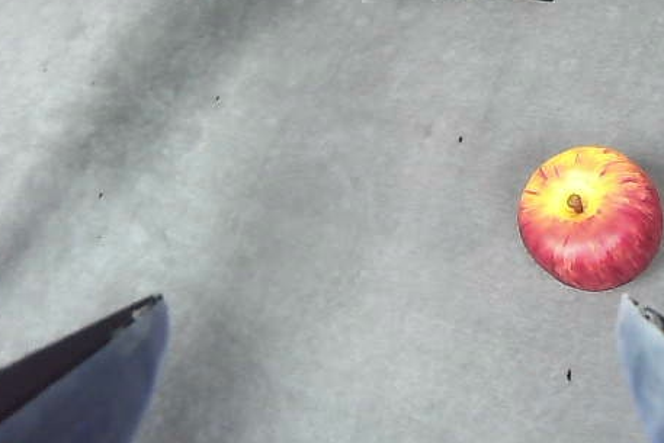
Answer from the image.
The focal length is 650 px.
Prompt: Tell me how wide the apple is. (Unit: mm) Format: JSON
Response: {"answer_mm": 71}

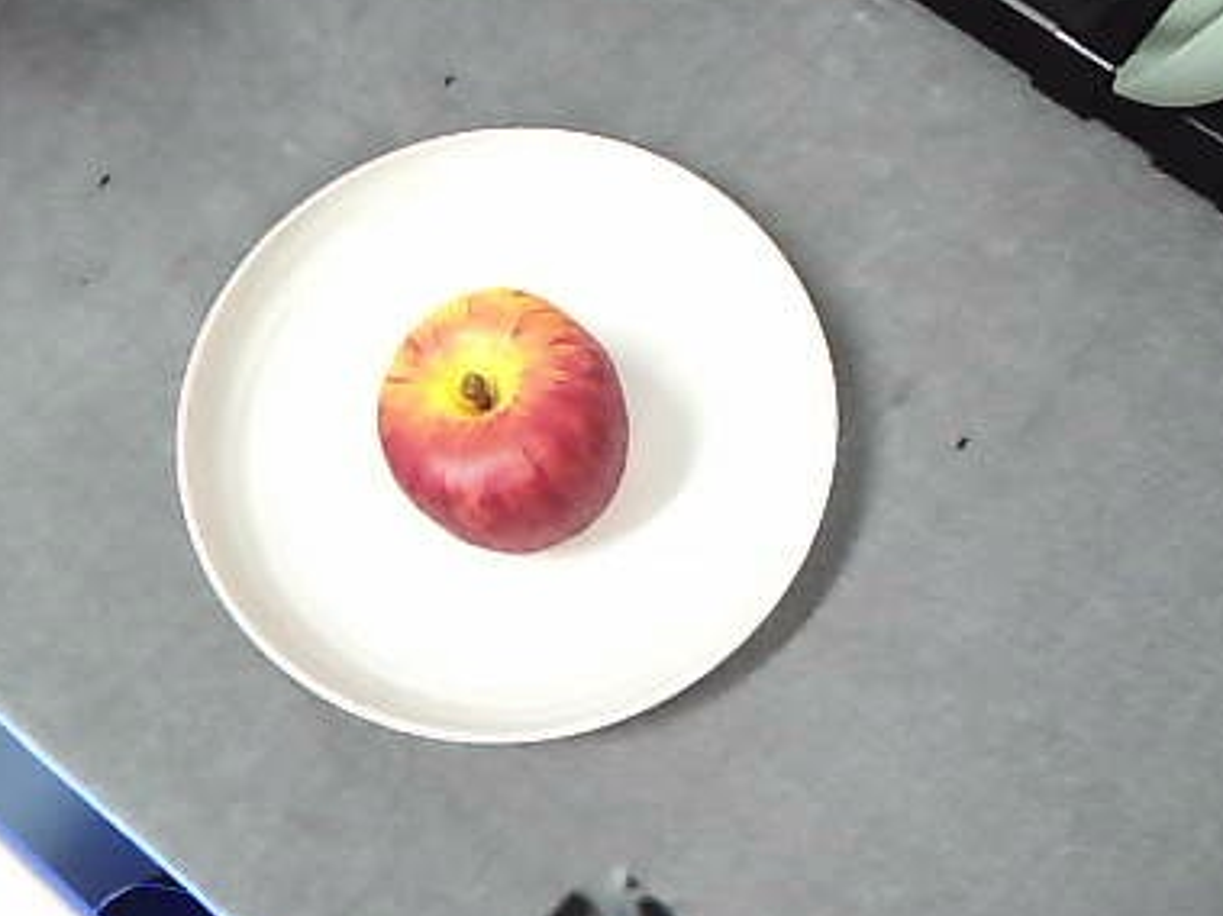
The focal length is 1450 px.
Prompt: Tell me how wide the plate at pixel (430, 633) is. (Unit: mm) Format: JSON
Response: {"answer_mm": 200}

